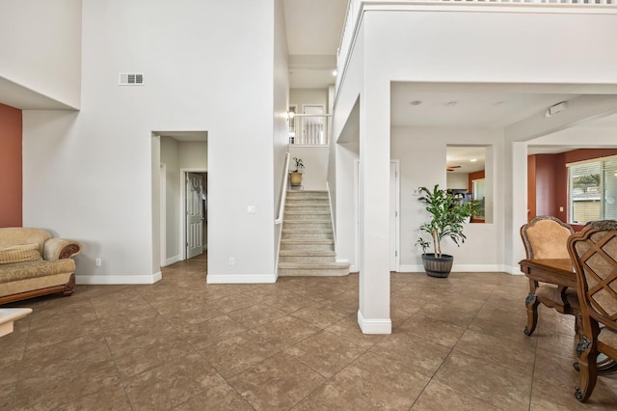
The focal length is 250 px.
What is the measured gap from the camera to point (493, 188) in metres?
4.80

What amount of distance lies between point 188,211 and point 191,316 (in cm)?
351

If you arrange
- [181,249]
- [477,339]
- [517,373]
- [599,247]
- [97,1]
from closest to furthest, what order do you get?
[599,247] → [517,373] → [477,339] → [97,1] → [181,249]

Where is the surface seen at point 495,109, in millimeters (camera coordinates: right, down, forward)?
(2773, -1426, 3678)

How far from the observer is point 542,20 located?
7.69ft

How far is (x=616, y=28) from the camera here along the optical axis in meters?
2.33

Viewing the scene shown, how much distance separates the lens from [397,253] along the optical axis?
15.5 feet

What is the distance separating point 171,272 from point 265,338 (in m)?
3.16

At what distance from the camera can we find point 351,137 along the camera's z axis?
14.4 ft

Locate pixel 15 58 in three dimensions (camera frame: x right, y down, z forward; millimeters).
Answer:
(-3571, -1794, 3020)

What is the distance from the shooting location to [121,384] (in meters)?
1.72

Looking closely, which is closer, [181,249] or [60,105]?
[60,105]

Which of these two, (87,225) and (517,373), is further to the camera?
(87,225)

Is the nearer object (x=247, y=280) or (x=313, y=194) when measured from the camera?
(x=247, y=280)

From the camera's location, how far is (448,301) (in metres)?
3.23

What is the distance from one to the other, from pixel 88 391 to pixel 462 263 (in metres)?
5.39

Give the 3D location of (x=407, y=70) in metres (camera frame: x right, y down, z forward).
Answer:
(0.95, -1.30, 2.39)

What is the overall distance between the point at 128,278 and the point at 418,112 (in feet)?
17.4

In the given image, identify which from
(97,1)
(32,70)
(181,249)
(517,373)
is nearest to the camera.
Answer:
(517,373)

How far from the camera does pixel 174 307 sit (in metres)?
3.05

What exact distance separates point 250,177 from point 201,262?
8.49 feet

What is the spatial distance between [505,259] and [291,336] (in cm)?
455

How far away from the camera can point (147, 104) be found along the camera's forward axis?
399cm
